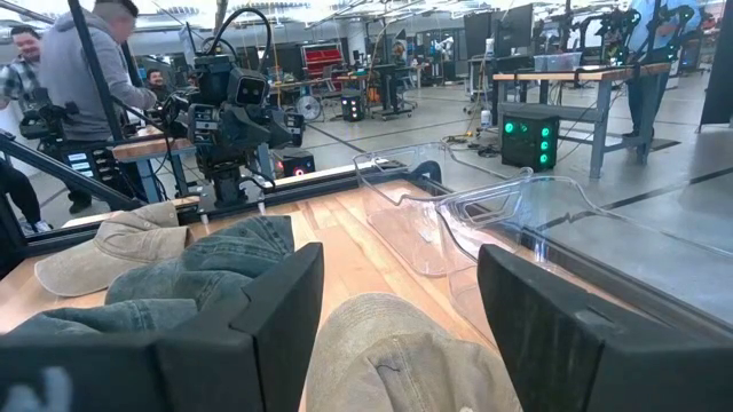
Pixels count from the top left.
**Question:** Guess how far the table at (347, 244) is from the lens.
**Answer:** About 55.4 cm from the camera.

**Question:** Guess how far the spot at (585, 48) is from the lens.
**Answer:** About 278.9 cm from the camera.

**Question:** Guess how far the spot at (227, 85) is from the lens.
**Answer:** About 59.0 cm from the camera.

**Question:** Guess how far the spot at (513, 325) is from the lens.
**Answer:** About 8.6 cm from the camera.

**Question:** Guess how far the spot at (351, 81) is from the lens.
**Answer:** About 479.8 cm from the camera.

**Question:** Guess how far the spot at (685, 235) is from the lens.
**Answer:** About 205.3 cm from the camera.

